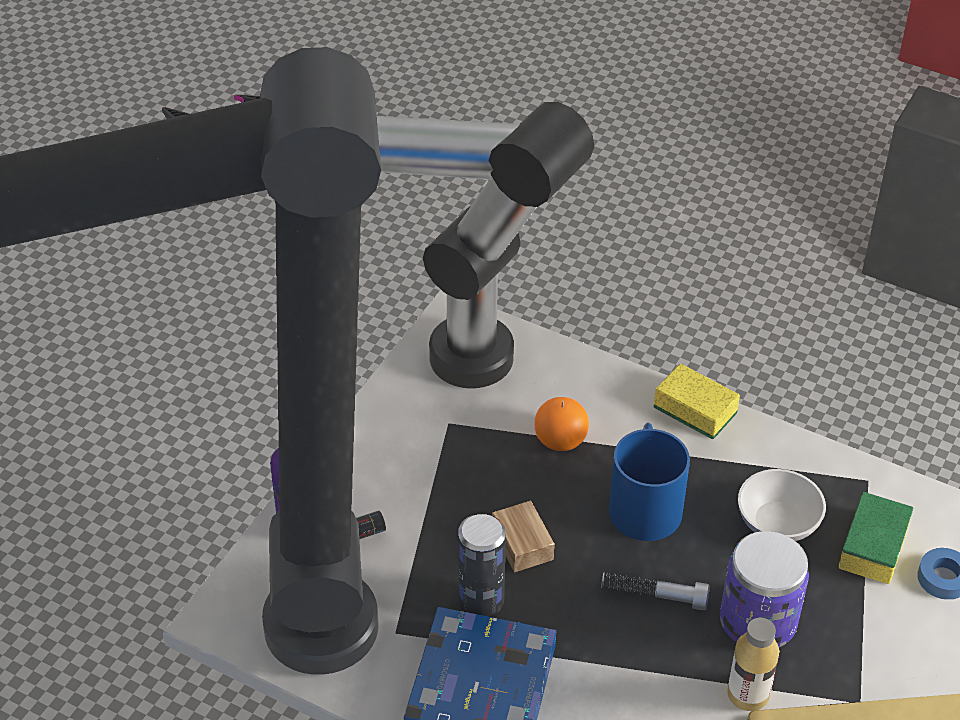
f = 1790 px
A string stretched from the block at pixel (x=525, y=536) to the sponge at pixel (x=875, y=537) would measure forty-one centimetres.
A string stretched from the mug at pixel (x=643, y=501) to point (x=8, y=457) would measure one hundred thirty-nine centimetres.
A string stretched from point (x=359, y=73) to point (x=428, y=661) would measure seventy-four centimetres.
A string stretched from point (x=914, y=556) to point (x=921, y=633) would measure eleven centimetres.
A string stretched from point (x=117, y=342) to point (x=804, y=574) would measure one hundred sixty-six centimetres.
